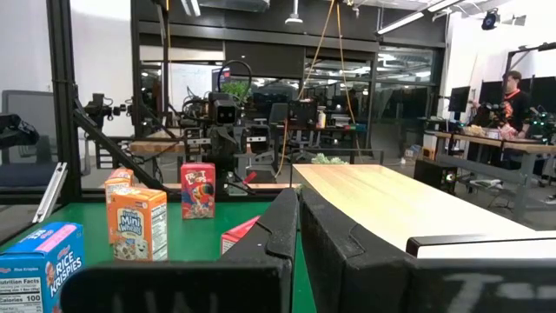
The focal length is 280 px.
Input: In which direction and by how much should the end effector translate sideways to align with the blue cereal box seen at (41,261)? Report lengths in inches.
Output: left 9.0 inches
Input: How far do you have to raise or lower the gripper, in its own frame, to point straight at the blue cereal box? Report lengths in inches.
Output: down 5.0 inches
Input: Is the blue cereal box still farther away than 7 inches along the line the tool tip is pointing? True or false?
Output: false
